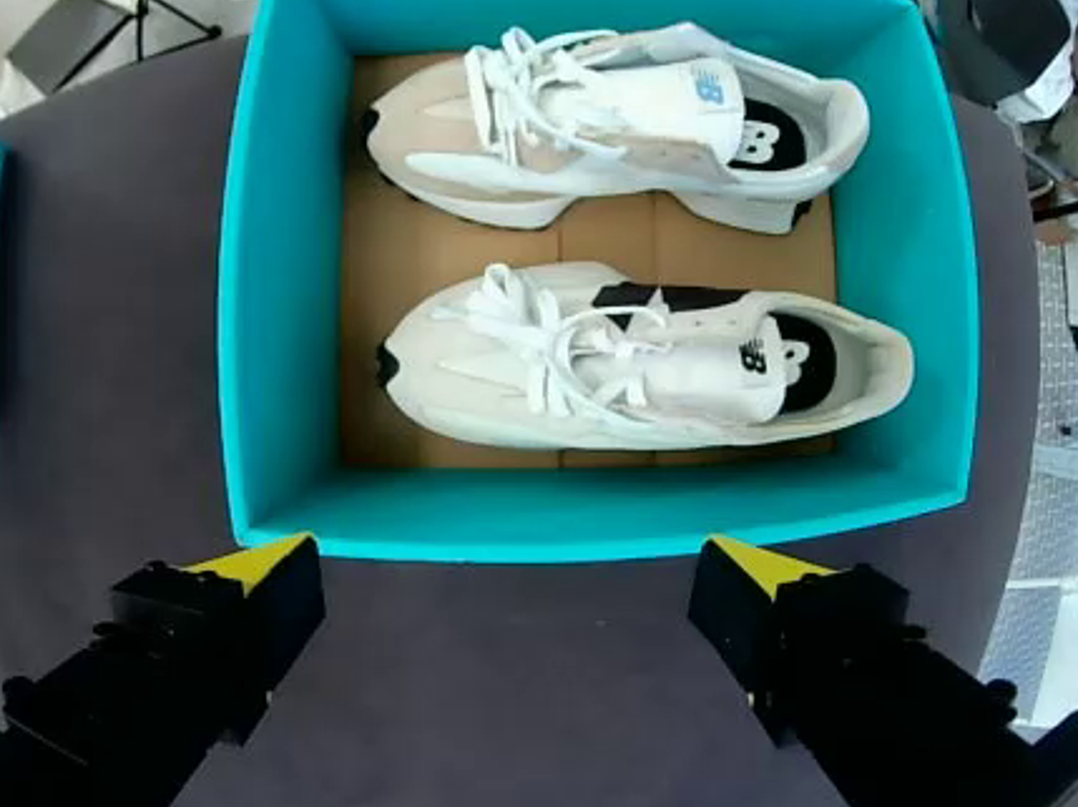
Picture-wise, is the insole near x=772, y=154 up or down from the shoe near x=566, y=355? up
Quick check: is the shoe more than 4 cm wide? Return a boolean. true
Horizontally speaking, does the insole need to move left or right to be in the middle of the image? left
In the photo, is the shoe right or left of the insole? left
